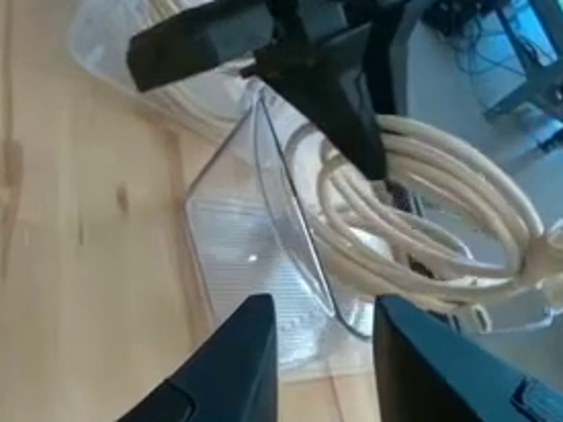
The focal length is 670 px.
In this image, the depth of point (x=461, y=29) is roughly 369.3 cm.
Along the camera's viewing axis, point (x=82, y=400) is 31.2 cm out.
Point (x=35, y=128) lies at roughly 38.3 cm from the camera.
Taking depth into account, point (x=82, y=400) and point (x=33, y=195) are 11.5 cm apart.
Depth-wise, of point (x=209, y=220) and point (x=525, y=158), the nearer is point (x=209, y=220).
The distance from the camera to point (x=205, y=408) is 6.8 cm.
